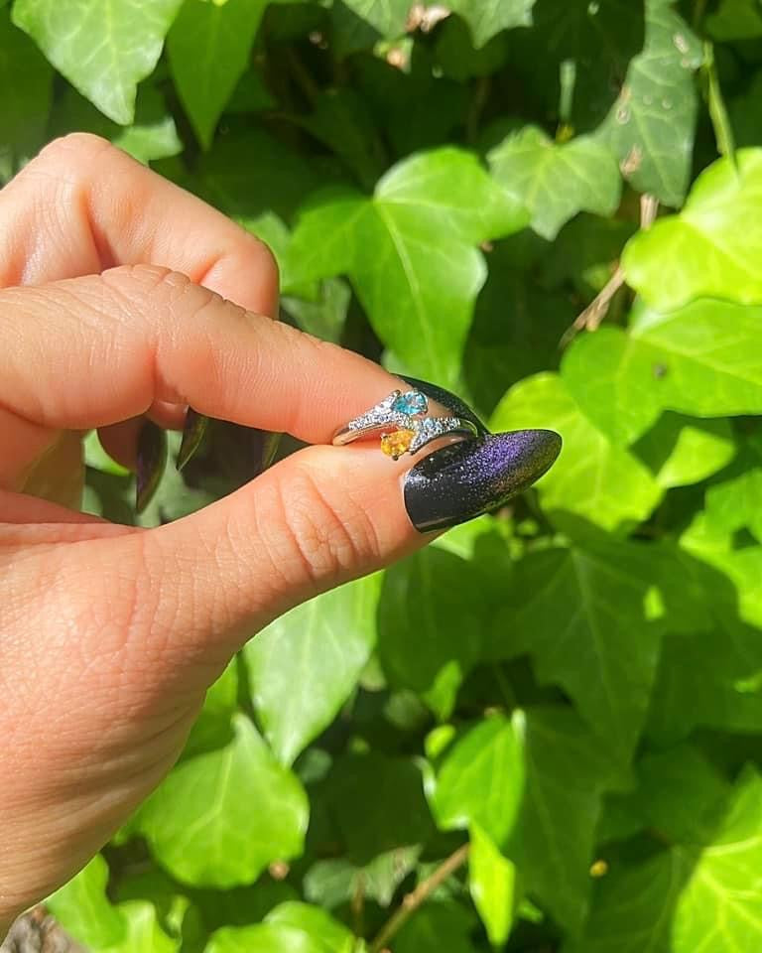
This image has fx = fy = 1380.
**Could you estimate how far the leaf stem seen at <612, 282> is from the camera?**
302 millimeters

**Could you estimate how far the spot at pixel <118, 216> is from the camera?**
267 millimeters

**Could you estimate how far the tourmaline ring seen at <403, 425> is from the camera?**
215 millimeters

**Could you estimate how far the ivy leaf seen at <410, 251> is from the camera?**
276 millimeters

